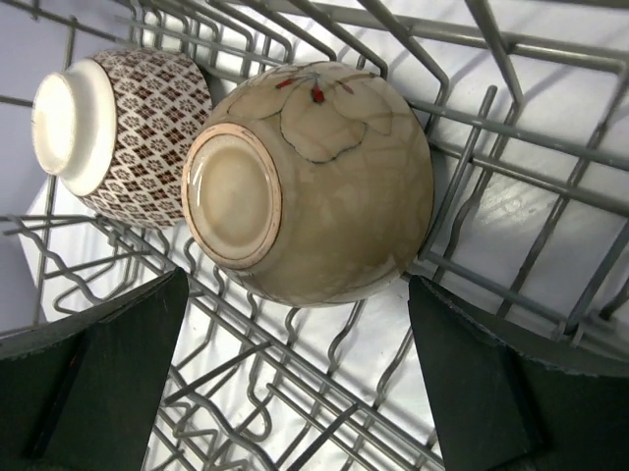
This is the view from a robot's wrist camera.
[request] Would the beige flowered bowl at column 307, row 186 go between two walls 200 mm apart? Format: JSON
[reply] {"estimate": true}
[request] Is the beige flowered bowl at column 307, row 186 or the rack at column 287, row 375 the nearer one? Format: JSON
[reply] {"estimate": "beige flowered bowl"}
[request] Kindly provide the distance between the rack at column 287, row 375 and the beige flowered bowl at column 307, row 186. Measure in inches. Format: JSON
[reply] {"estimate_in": 5.1}
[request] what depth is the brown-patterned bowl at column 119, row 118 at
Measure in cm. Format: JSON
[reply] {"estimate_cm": 19.9}
